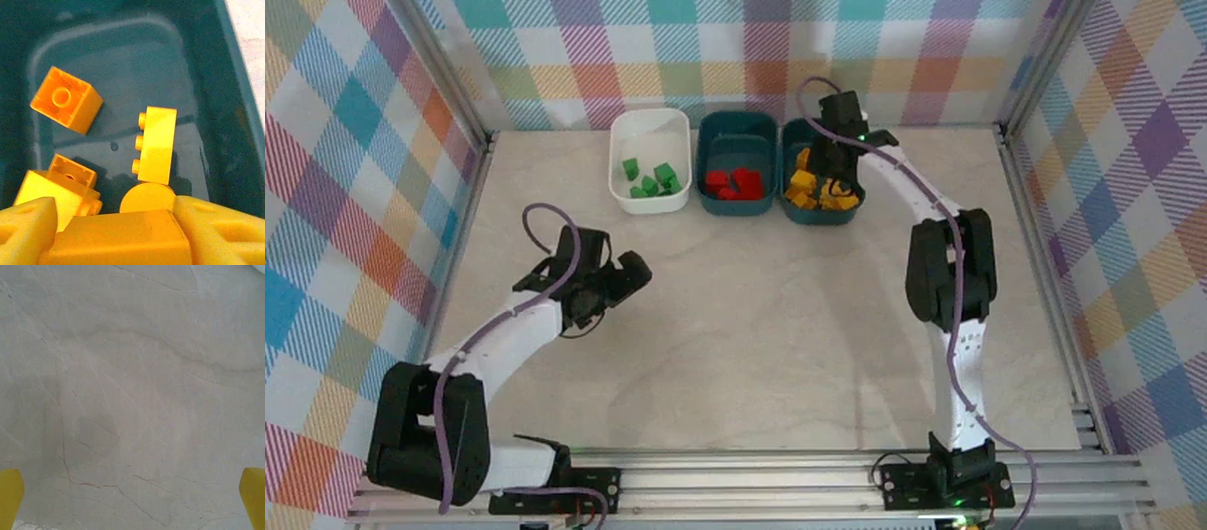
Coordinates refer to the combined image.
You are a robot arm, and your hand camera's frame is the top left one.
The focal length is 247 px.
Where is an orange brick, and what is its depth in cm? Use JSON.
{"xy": [119, 244], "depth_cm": 7.0}
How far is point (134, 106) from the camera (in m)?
0.20
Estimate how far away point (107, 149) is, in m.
0.20
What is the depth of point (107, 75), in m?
0.21
